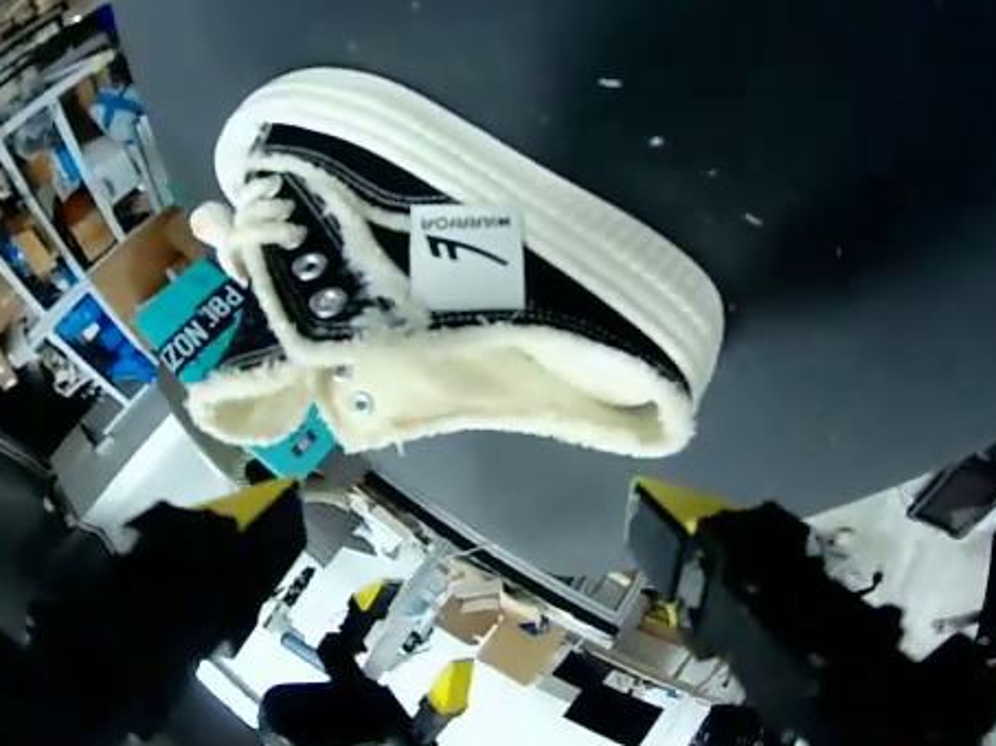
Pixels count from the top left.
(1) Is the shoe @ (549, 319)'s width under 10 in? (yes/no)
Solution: yes
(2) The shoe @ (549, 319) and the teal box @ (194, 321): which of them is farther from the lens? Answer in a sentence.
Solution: Of the shoe @ (549, 319) and the teal box @ (194, 321), the one with the larger depth is the teal box.
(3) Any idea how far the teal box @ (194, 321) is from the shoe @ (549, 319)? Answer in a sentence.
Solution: Measured point to point, the teal box @ (194, 321) and the shoe @ (549, 319) are 534 mm apart.
